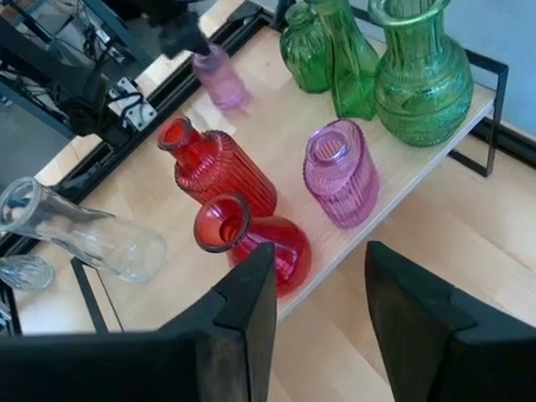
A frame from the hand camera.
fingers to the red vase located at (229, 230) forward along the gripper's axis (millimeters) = 132
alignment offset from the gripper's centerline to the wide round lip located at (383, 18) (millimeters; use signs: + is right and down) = (52, -81)
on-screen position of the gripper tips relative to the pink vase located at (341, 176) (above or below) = below
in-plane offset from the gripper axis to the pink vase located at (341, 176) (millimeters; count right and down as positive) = (32, 21)
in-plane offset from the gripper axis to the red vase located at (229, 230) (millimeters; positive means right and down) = (-46, 54)
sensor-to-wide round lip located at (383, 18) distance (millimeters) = 221
